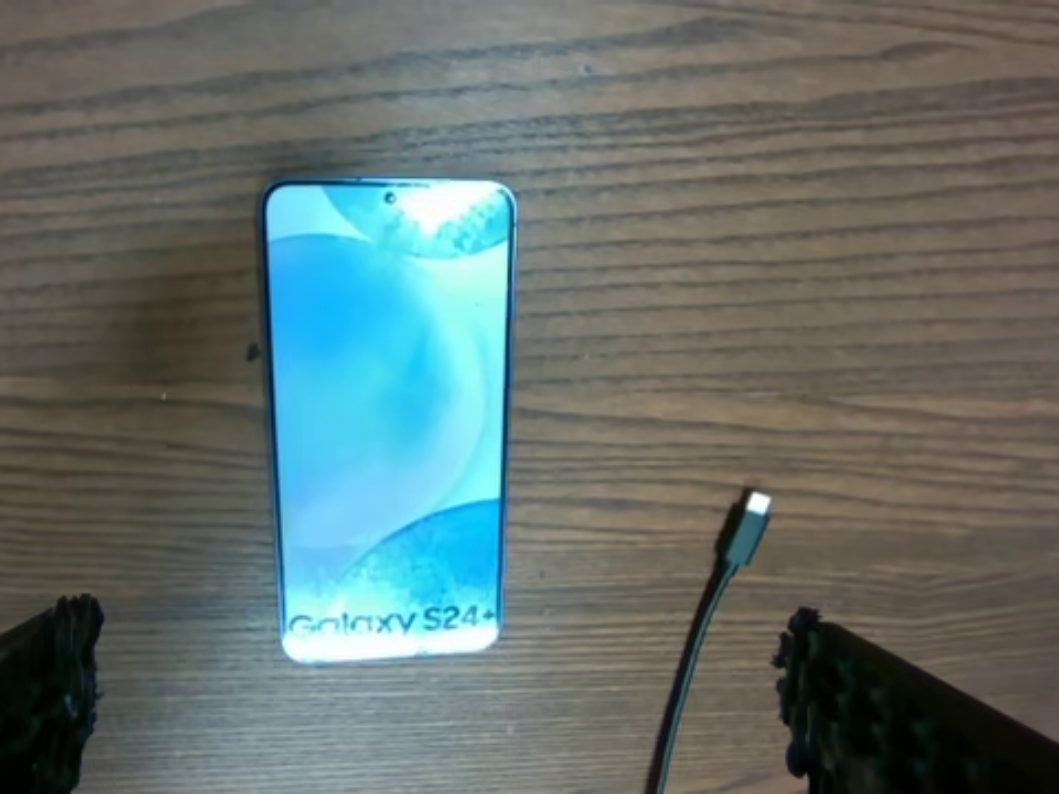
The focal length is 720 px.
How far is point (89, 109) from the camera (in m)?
0.200
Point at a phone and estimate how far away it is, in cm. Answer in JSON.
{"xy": [389, 250], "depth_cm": 21.3}
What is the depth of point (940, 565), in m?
0.284
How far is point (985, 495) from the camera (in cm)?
27.9
